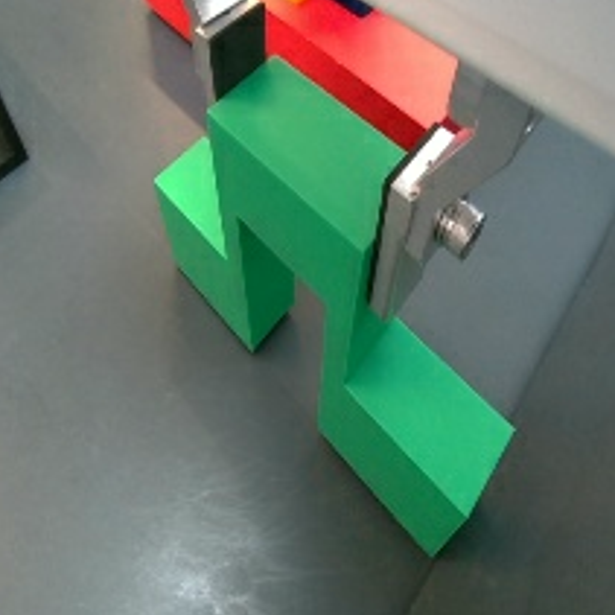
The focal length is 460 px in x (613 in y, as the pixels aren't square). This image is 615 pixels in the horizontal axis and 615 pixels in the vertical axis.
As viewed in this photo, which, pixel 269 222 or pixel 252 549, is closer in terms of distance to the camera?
pixel 269 222

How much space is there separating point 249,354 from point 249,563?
72mm

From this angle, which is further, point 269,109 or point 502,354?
point 502,354

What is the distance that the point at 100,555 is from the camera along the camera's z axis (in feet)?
0.596

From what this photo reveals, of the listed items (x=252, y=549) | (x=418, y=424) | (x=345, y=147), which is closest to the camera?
(x=345, y=147)

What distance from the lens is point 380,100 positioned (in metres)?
0.222

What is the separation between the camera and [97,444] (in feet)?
0.654

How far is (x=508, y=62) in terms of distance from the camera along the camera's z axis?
6.7 cm

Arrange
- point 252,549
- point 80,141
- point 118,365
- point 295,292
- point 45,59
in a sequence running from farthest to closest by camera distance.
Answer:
point 45,59 > point 80,141 > point 295,292 > point 118,365 > point 252,549

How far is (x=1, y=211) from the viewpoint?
24.7 centimetres

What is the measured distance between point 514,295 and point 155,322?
18.7cm

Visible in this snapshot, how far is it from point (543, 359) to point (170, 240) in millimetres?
189

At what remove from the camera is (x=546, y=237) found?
0.862 feet

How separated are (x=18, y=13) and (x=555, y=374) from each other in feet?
1.264

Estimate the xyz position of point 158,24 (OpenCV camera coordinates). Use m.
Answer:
(-0.107, -0.152, 0.319)

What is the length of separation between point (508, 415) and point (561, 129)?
0.164 m

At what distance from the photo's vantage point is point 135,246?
24.3 centimetres

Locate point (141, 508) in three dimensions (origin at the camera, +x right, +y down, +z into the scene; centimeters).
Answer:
(-7.1, 6.4, 19.0)

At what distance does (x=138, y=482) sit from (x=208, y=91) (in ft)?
0.414

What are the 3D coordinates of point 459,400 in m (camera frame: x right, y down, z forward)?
(0.055, 0.025, 0.168)

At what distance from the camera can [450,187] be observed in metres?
0.105

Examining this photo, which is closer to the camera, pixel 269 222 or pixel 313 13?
pixel 269 222

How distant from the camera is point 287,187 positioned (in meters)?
0.134
